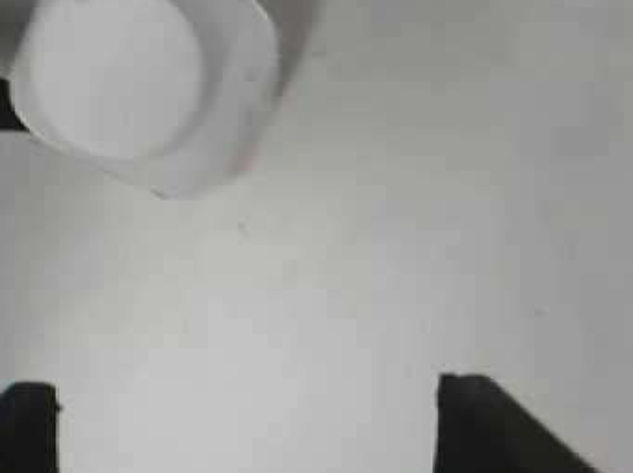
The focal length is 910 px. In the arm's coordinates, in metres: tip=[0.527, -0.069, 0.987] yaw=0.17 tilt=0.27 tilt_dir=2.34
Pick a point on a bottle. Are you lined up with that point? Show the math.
Bottle: pixel (145, 67)
Where the gripper would land: (325, 210)
Error right in the picture ≈ -0.033 m
Error up in the picture ≈ 0.049 m
Picture right, in the arm's axes = (cos(yaw), sin(yaw)) = (cos(0.17), sin(0.17)) = (0.986, 0.169)
Picture up, in the arm's axes = (-sin(yaw), cos(yaw)) = (-0.169, 0.986)
Move = error right × picture right + error up × picture up = -0.033 × (0.986, 0.169) + 0.049 × (-0.169, 0.986) = (-0.041, 0.043) m
Target = tip + move = (0.527, -0.069) + (-0.041, 0.043) = (0.486, -0.026) m
Distance to move = √((-0.041)² + 0.043²) = 0.059 m
Lined up (within 0.02 m)? 0.059 ≥ 0.02, so no
